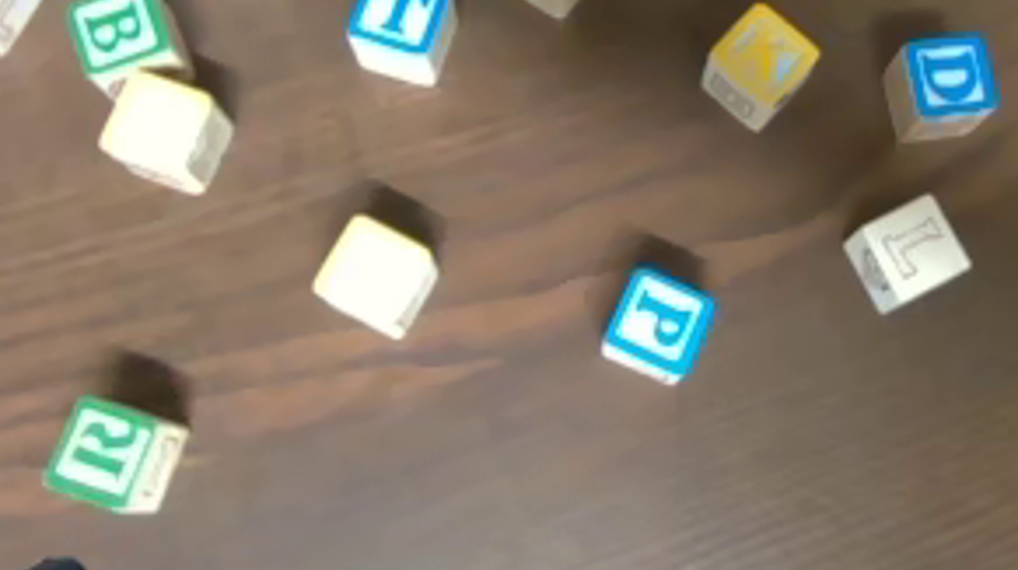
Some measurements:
Query: The blue cube located at [659, 323]: how wide?
Result: approximately 31 millimeters
